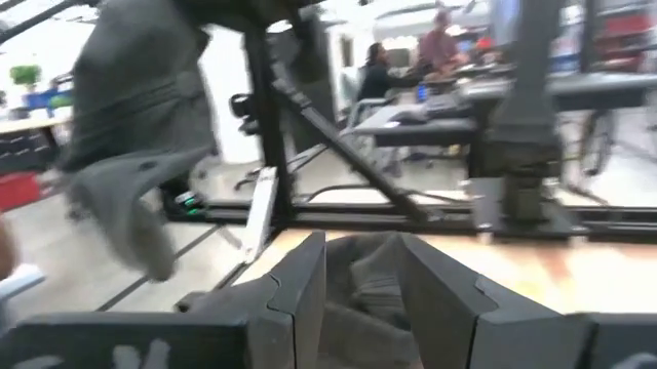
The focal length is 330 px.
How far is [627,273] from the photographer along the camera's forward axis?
360mm

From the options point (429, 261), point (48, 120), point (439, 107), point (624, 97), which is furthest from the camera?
point (48, 120)

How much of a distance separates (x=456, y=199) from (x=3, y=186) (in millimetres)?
2938

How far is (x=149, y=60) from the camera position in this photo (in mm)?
216

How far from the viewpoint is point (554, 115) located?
1.320 ft

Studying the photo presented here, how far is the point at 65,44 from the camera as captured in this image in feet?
9.505

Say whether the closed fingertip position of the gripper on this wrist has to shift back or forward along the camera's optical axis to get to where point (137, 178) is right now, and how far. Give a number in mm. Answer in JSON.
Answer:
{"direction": "forward", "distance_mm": 100}

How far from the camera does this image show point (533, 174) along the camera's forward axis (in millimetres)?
432

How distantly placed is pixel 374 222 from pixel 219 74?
12.684 feet

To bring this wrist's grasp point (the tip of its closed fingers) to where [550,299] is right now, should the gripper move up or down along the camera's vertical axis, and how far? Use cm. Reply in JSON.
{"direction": "down", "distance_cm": 9.7}

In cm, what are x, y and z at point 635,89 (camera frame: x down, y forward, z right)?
(-23.3, 79.9, 74.0)

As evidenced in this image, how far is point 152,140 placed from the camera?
221 millimetres

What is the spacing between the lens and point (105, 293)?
1.898m

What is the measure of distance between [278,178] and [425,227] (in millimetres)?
237

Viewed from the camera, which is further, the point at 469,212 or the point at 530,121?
the point at 469,212

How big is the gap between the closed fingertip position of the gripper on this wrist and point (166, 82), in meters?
0.184

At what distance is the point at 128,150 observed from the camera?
0.221 m

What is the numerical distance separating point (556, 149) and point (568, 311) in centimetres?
19.4

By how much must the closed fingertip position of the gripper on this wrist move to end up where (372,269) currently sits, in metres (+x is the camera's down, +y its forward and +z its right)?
(0.070, 0.246, 0.035)

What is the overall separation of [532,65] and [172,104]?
40.4 centimetres

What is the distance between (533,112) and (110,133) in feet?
1.444

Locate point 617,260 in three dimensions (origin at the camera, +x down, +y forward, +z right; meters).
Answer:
(0.087, 0.382, 0.333)

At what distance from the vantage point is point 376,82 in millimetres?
3386

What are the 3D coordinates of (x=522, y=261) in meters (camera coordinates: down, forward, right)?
(0.093, 0.402, 0.234)

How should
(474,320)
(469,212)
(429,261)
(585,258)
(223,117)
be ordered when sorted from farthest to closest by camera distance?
1. (223,117)
2. (469,212)
3. (585,258)
4. (429,261)
5. (474,320)

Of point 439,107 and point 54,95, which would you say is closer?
point 439,107

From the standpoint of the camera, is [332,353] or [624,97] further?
[624,97]
